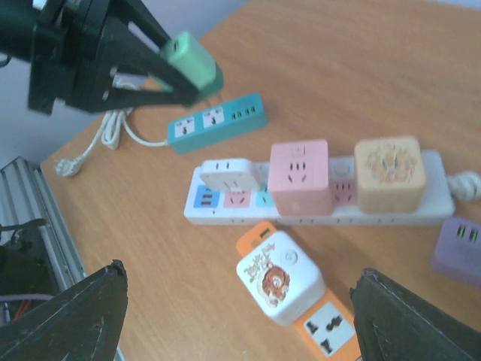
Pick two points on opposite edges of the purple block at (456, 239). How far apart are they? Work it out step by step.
Real size ≈ 5.6 cm
Edge pixels: (456, 217), (456, 278)
Size in pixels = 278 - 217 = 61 px
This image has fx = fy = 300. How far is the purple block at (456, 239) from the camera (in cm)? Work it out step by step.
Distance = focal length × real size / size in pixels = 300 × 5.6 / 61 = 27.5 cm
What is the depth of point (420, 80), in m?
0.411
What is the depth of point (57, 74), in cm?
16.7
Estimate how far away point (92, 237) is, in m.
0.446
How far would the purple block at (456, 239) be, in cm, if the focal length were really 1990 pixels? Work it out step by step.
Distance = focal length × real size / size in pixels = 1990 × 5.6 / 61 = 182.7 cm
